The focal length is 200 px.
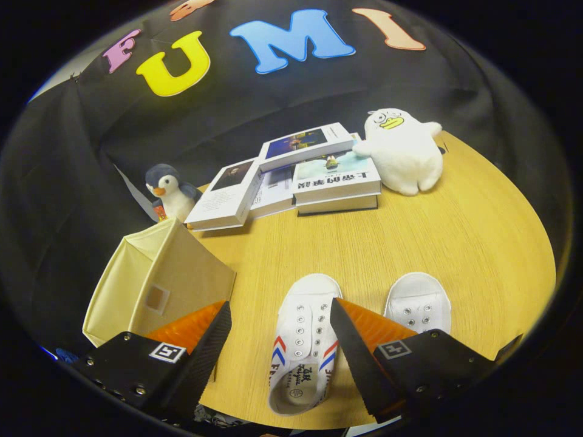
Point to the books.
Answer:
(311, 176)

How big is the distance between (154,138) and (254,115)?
482 mm

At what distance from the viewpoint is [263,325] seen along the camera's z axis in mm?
267

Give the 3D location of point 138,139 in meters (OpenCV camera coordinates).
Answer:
(-0.716, -0.448, 0.668)

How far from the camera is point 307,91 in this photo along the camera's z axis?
55.4cm

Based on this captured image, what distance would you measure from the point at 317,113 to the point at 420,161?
0.47 metres

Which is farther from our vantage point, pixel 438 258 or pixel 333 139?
pixel 333 139

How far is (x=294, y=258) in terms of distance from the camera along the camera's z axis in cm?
34.8

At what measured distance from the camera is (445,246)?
252mm

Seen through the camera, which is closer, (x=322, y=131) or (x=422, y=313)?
(x=422, y=313)

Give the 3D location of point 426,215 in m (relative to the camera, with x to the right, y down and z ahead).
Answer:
(0.249, -0.009, 0.309)

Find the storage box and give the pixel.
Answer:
(159, 285)

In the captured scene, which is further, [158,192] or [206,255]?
[158,192]

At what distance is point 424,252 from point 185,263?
365 millimetres

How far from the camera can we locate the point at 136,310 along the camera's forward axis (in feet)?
0.48

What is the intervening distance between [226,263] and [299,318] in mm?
239

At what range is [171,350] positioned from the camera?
2.27 inches

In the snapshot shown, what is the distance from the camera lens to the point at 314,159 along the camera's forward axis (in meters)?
0.45

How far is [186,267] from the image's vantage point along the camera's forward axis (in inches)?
9.77

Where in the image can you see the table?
(456, 243)
